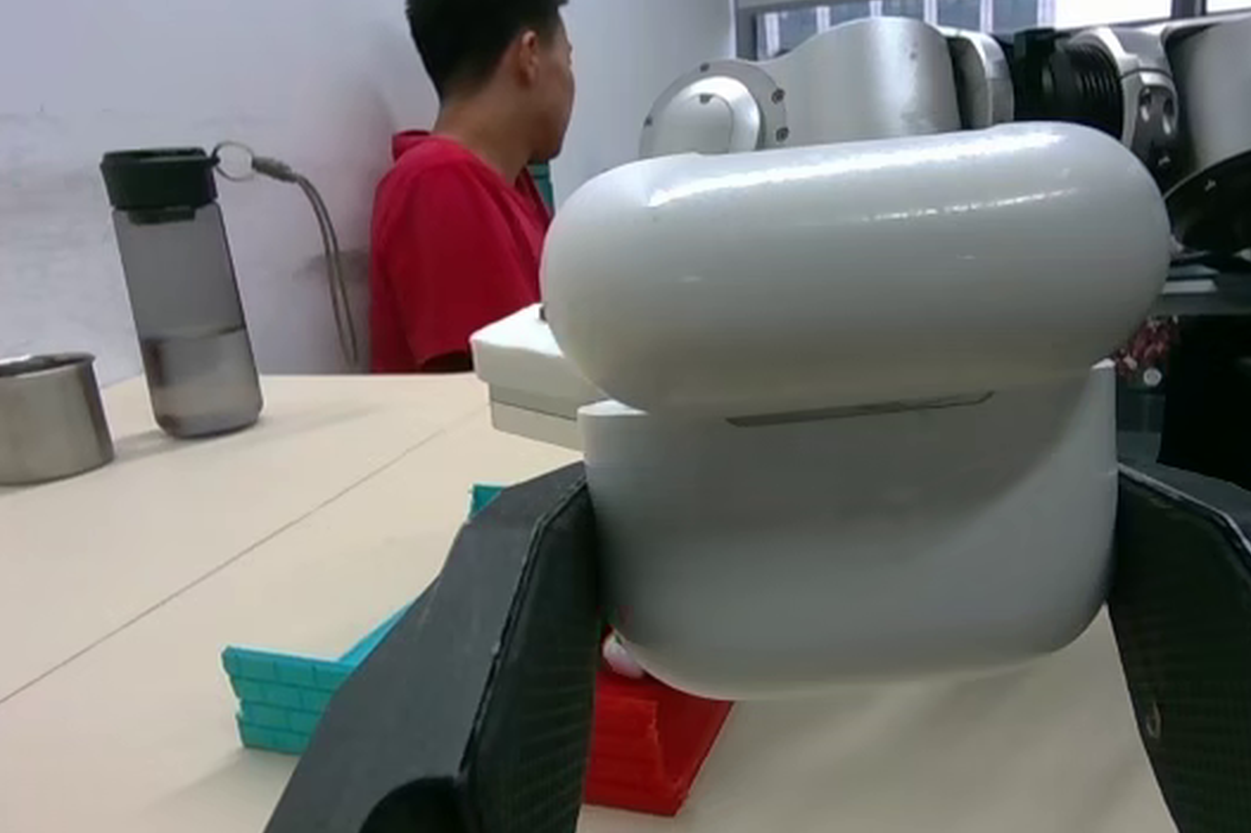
the white case @ [846, 395] width: 0.05m
the white case @ [846, 395] depth (from camera): 0.08m
